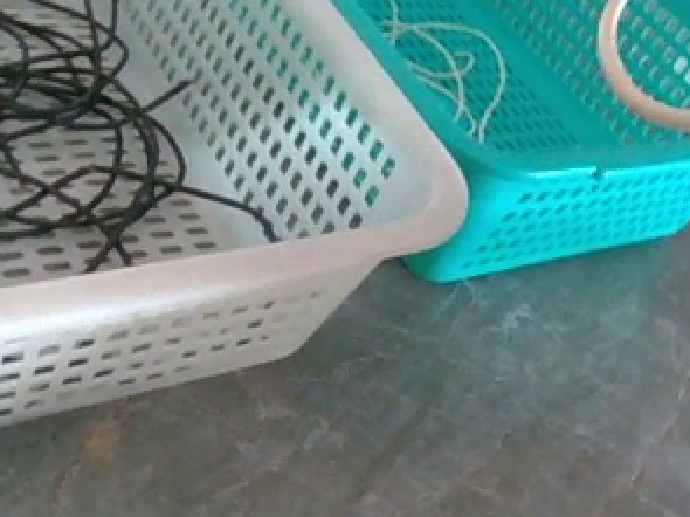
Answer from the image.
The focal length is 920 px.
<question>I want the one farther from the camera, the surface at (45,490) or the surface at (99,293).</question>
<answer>The surface at (45,490), by depth.</answer>
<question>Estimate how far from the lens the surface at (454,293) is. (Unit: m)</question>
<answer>Looks like 0.451 meters.</answer>
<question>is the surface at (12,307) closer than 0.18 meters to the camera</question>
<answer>No</answer>
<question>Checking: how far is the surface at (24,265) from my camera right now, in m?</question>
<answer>Depth: 0.385 meters.</answer>
